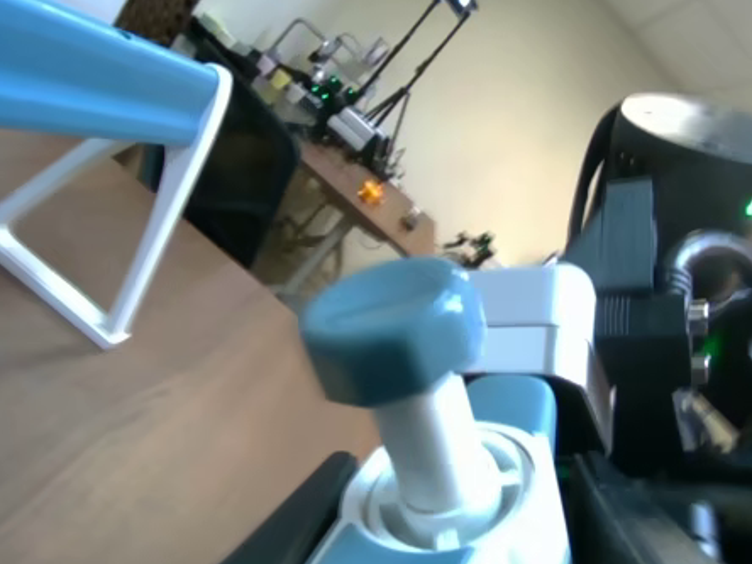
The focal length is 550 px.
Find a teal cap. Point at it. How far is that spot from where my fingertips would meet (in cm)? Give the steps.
Where the fingertips would meet: at (450, 486), depth ≈ 9.6 cm
Teal cap: at (395, 326), depth ≈ 5.7 cm
Ahead = object depth - fingertip depth = 5.7 - 9.6 = -3.9 cm
Right of the fingertips ≈ -0.6 cm
Down from the fingertips ≈ -3.1 cm
Straight-line distance = √(ahead² + right² + down²) = √((-3.9)² + (-0.6)² + (-3.1)²) = 5.0 cm
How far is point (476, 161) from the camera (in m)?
3.995
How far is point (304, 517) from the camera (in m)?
0.074
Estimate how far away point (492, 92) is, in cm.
392.0
